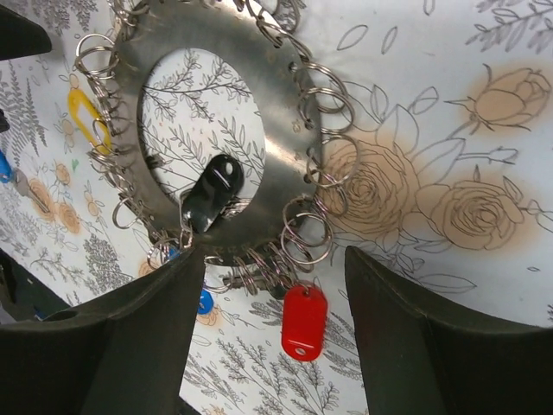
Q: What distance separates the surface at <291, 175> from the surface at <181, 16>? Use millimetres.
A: 89
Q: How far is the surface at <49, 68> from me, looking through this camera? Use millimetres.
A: 224
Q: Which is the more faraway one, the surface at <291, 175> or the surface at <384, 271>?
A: surface at <291, 175>
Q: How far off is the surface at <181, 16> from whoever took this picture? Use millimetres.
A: 155
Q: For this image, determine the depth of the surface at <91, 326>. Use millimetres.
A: 62
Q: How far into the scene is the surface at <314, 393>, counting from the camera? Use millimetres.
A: 196
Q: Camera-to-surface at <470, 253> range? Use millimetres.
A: 125
